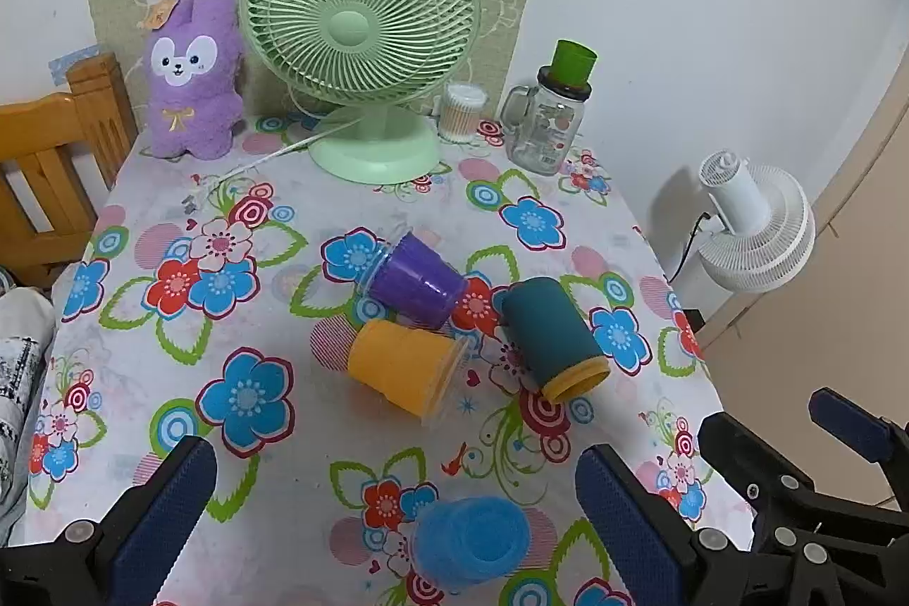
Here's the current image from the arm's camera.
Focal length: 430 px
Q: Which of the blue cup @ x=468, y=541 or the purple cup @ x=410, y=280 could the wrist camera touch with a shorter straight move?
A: The blue cup
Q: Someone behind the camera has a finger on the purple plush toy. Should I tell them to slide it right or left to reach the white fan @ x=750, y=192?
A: Right
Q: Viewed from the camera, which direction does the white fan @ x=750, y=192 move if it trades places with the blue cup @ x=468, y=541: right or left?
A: Left
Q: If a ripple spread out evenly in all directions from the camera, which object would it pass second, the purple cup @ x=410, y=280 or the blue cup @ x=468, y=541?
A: The purple cup
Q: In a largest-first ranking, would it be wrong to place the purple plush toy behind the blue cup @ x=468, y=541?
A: Yes
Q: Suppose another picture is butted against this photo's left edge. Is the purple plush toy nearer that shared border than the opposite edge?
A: Yes
